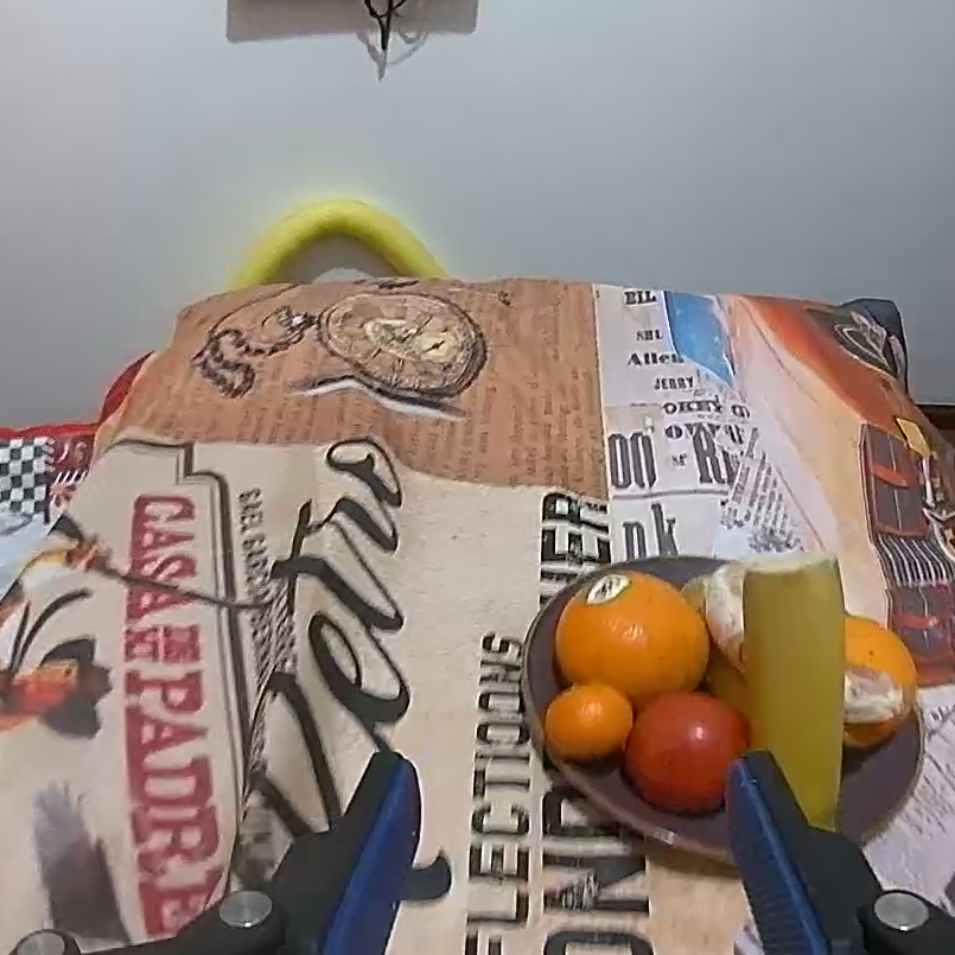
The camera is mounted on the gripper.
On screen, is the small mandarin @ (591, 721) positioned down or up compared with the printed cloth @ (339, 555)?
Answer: Down
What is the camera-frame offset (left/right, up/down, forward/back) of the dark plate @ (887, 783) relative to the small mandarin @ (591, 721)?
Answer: Right by 13 centimetres; down by 4 centimetres; forward by 3 centimetres
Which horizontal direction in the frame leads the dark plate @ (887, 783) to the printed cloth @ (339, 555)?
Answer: Left
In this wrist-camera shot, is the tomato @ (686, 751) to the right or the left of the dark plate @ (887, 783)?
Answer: Left
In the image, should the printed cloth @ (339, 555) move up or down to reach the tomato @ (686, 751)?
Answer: Down
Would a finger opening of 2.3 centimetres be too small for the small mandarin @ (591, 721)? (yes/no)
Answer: Yes
